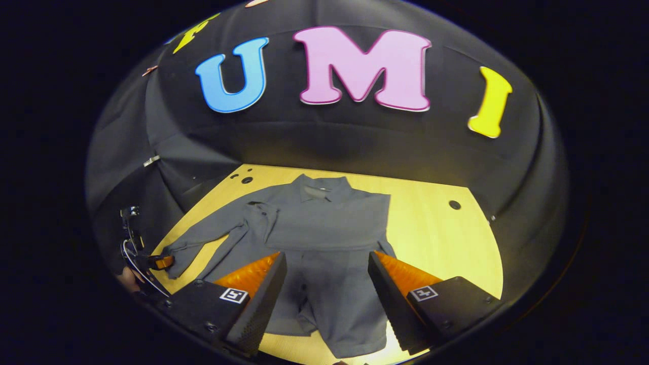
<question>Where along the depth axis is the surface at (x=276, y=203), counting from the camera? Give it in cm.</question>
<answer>52.4 cm or so.</answer>
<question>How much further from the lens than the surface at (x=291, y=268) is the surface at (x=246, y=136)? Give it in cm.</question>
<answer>That's about 26.7 cm.</answer>
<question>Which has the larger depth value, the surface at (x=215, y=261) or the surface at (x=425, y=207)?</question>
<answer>The surface at (x=425, y=207), it's more distant.</answer>
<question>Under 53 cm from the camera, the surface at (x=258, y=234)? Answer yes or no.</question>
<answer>yes</answer>
